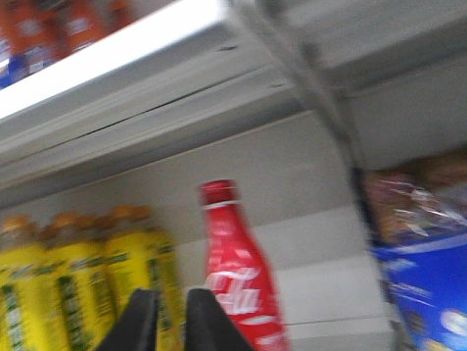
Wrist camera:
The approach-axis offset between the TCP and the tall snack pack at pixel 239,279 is 21.8cm.
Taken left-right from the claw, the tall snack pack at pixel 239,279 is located 5.3cm right.
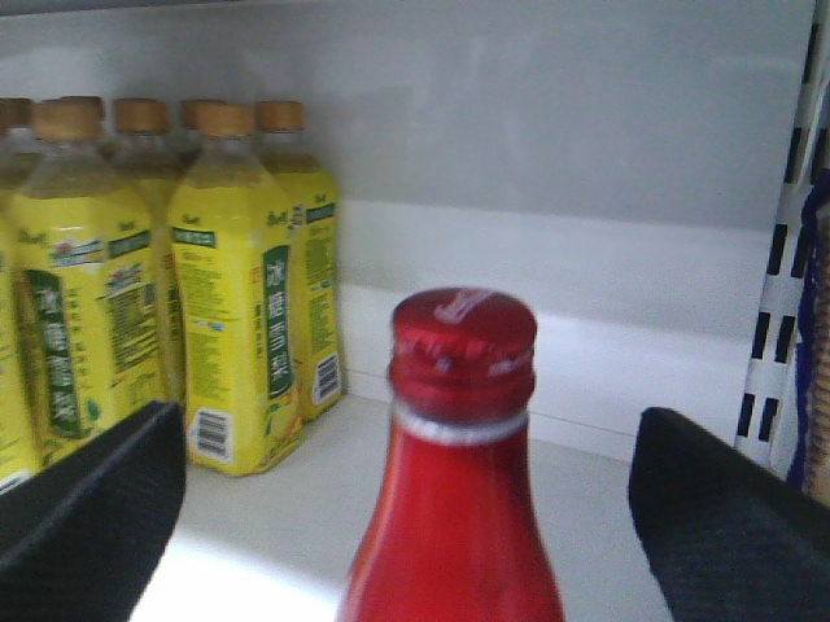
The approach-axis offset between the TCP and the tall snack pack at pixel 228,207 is 24.8cm.
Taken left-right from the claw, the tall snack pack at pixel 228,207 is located 10.0cm left.
